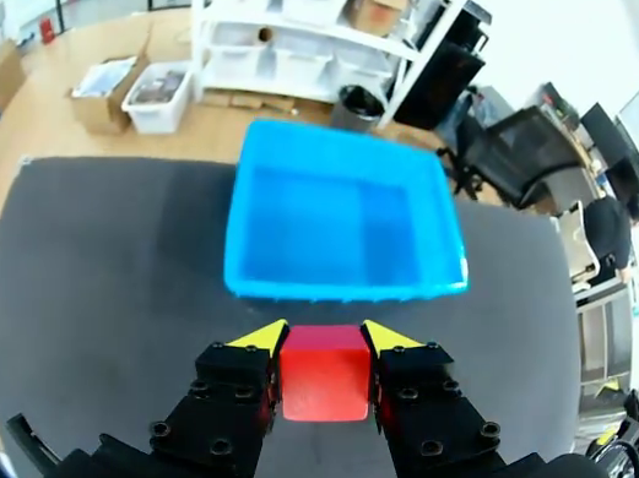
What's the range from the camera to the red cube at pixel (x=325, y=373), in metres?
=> about 0.10 metres
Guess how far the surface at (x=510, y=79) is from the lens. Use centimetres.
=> about 133 centimetres
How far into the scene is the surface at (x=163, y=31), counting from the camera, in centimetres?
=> about 135 centimetres
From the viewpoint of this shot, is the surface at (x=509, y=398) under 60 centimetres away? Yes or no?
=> yes
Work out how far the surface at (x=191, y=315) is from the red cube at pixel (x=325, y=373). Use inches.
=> about 7 inches
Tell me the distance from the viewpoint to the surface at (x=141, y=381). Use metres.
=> about 0.18 metres
